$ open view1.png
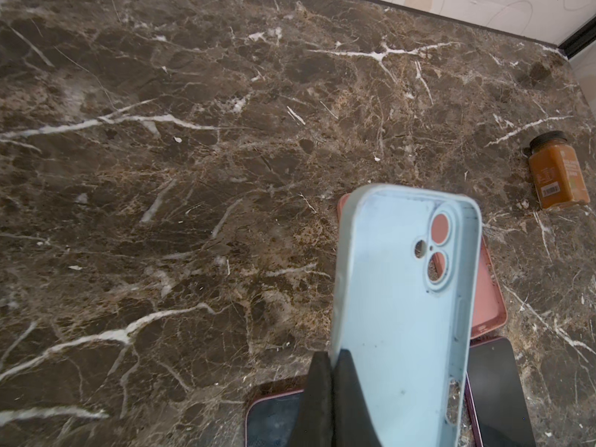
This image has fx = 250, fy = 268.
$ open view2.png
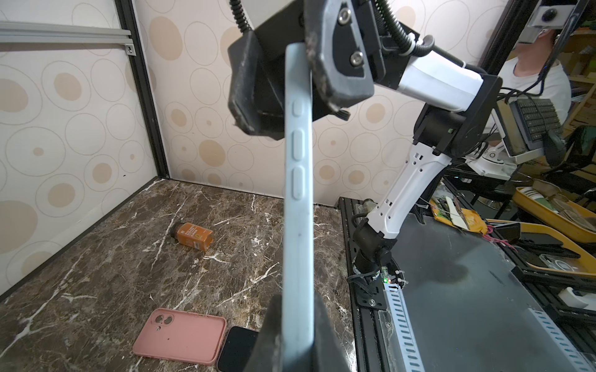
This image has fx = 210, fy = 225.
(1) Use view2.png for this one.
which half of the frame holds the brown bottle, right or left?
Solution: Left.
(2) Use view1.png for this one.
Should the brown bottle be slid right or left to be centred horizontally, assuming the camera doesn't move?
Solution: Left.
